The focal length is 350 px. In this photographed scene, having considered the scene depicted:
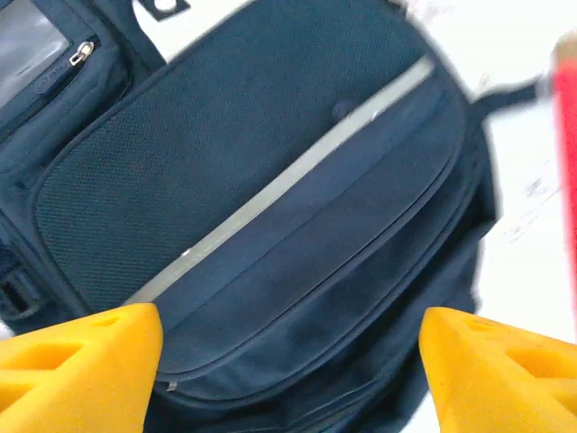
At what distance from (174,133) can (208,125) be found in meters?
0.022

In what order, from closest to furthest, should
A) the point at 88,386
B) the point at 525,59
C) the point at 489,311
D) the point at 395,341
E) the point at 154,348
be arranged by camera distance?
the point at 88,386 < the point at 154,348 < the point at 395,341 < the point at 489,311 < the point at 525,59

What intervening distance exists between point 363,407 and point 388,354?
0.032 metres

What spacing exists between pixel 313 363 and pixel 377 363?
35 mm

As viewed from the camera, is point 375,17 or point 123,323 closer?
point 123,323

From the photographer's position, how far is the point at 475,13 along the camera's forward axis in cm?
37.9

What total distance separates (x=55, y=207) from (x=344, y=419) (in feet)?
0.667

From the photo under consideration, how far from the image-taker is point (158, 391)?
0.198 meters

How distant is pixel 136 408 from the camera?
0.081 metres

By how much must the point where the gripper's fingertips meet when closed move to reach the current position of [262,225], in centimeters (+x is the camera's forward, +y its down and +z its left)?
(9.5, -2.4, 1.4)

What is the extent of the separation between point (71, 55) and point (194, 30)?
0.087m

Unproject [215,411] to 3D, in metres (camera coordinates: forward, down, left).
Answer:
(0.202, 0.114, 0.041)

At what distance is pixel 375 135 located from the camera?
19.6 centimetres

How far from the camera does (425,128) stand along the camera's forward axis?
0.202 metres

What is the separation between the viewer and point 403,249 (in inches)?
7.88

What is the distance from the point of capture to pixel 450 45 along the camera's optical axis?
0.364 m

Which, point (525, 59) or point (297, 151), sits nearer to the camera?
point (297, 151)

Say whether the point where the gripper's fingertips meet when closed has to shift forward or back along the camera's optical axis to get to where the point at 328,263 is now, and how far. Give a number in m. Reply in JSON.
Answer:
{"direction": "forward", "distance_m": 0.097}

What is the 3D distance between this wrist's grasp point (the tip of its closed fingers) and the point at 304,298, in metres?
0.098

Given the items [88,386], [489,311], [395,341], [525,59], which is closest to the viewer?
[88,386]

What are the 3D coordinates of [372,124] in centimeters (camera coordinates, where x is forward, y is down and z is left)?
(19.6, -5.0, -4.7)

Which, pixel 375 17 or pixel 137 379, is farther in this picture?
pixel 375 17

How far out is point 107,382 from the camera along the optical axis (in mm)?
69

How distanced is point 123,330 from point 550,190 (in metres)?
0.359

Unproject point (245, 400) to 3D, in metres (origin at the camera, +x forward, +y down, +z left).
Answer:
(0.197, 0.104, 0.023)

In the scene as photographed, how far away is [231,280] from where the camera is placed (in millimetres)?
190

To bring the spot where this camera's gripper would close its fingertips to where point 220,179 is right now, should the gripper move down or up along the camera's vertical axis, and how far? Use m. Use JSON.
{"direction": "up", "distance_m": 0.050}
